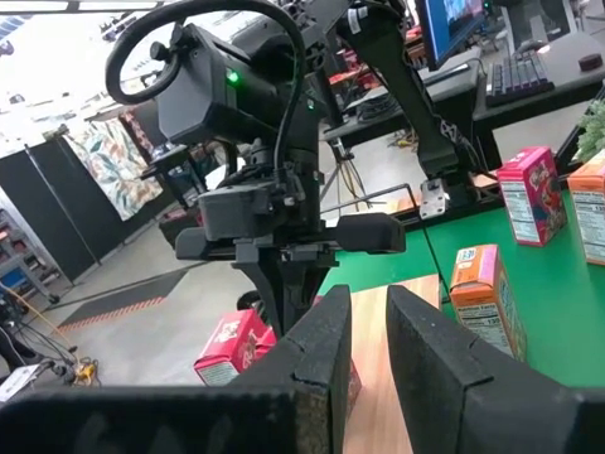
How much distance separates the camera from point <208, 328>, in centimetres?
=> Along the camera's viewing axis, point <208, 328> is 278.6 centimetres out.
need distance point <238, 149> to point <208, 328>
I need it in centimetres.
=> Point <208, 328> lies at a distance from point <238, 149> of about 263.1 centimetres.
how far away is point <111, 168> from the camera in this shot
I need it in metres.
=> The estimated depth of point <111, 168> from the camera is 5.719 metres.
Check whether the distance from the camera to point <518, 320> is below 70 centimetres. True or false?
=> True
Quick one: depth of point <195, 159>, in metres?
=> The estimated depth of point <195, 159> from the camera is 5.069 metres.
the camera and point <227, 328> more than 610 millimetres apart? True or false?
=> False
